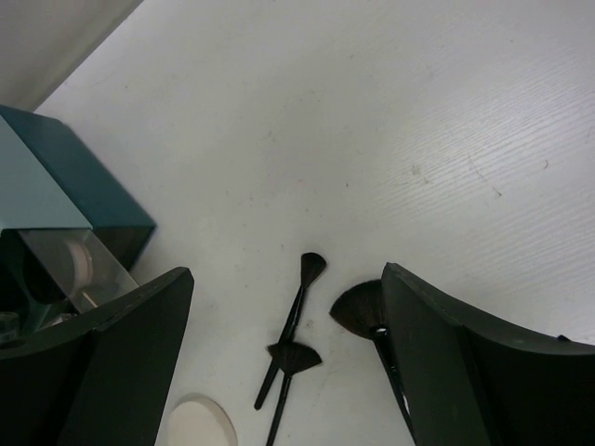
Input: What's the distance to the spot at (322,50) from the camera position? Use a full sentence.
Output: The camera sees the spot at (322,50) at a depth of 34.4 cm.
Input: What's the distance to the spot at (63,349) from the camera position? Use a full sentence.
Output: The camera sees the spot at (63,349) at a depth of 7.1 cm.
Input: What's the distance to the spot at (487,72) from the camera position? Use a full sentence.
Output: The camera sees the spot at (487,72) at a depth of 28.7 cm.
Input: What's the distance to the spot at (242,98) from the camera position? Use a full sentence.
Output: The camera sees the spot at (242,98) at a depth of 38.1 cm.
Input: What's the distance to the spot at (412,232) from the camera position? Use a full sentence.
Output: The camera sees the spot at (412,232) at a depth of 31.1 cm.
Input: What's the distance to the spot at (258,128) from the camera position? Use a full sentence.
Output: The camera sees the spot at (258,128) at a depth of 37.3 cm.
